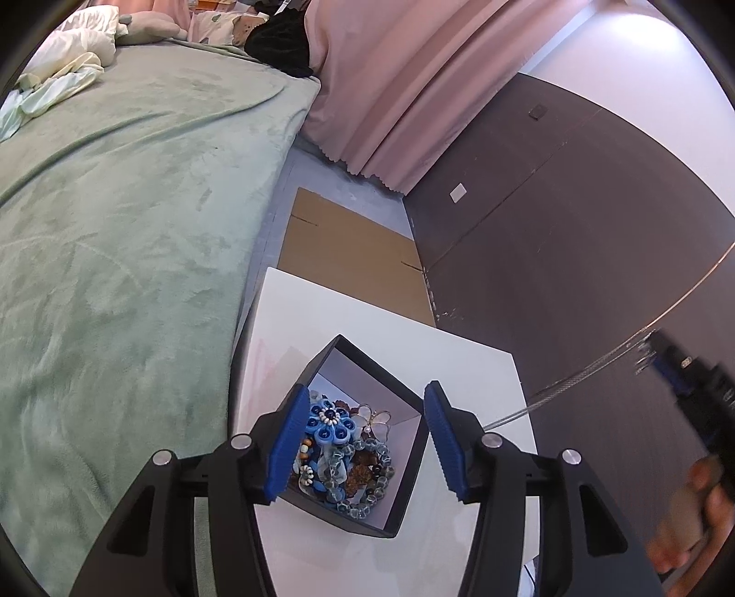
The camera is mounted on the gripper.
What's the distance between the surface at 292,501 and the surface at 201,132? Around 21.2 inches, point to point.
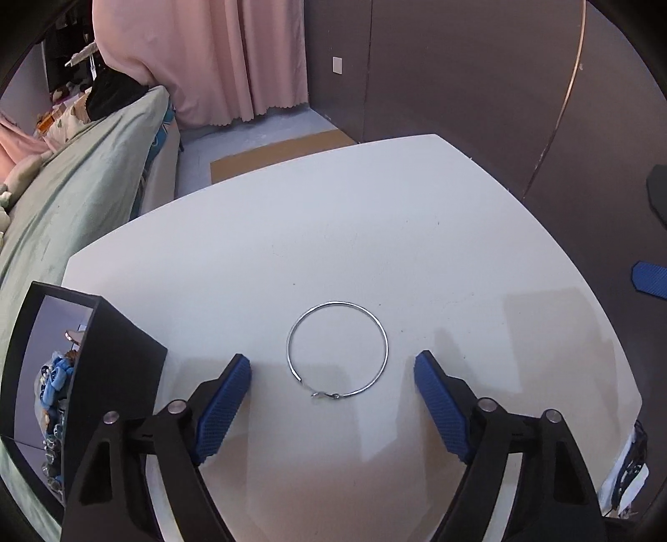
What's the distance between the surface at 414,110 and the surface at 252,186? Around 29.4 inches, point to point.
